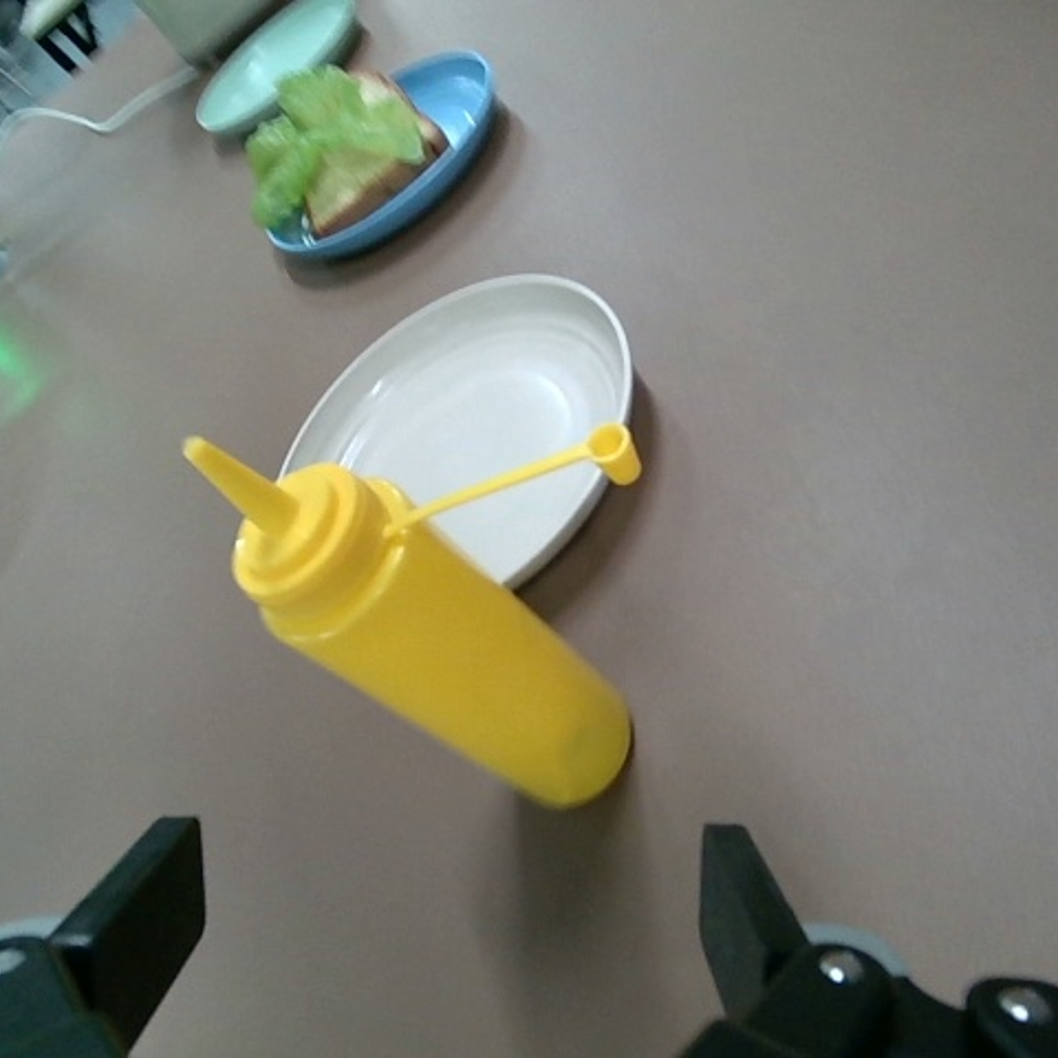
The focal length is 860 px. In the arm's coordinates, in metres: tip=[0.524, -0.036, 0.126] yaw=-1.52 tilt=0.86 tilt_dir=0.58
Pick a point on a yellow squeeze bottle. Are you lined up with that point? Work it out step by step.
Yellow squeeze bottle: pixel (358, 583)
Going straight down, the gripper lands at: (691, 932)
Offset right in the picture: about -0.020 m
Offset up in the picture: about 0.058 m
Picture right, in the arm's axes = (cos(yaw), sin(yaw)) = (cos(-1.52), sin(-1.52)) = (0.051, -0.999)
Picture up, in the arm's axes = (-sin(yaw), cos(yaw)) = (0.999, 0.051)
Move = offset right * picture right + offset up * picture up = -0.020 * (0.051, -0.999) + 0.058 * (0.999, 0.051) = (0.057, 0.023) m
Goal = tip + move = (0.524, -0.036) + (0.057, 0.023) = (0.581, -0.013) m
Length of the move = sqrt(0.057^2 + 0.023^2) = 0.061 m
Lined up (within 0.02 m)? 0.061 >= 0.02, so no
